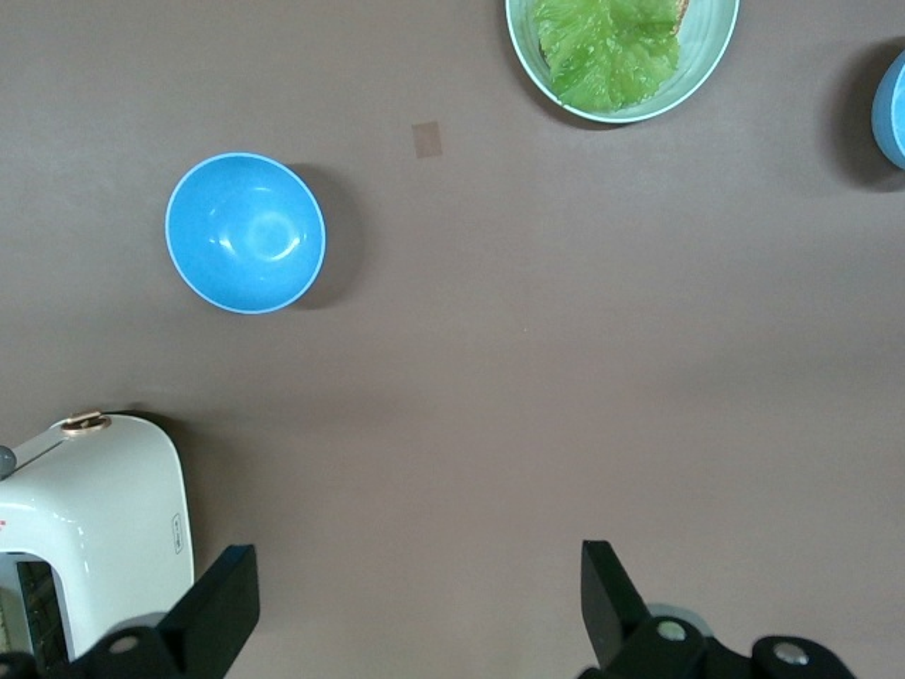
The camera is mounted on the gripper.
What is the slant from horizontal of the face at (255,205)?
13 deg
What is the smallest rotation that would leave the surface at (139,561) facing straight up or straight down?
87 deg
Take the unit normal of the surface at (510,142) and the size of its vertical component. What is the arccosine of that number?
0 deg
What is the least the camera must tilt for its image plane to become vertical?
77 deg
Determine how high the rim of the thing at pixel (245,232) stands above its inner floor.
5 cm
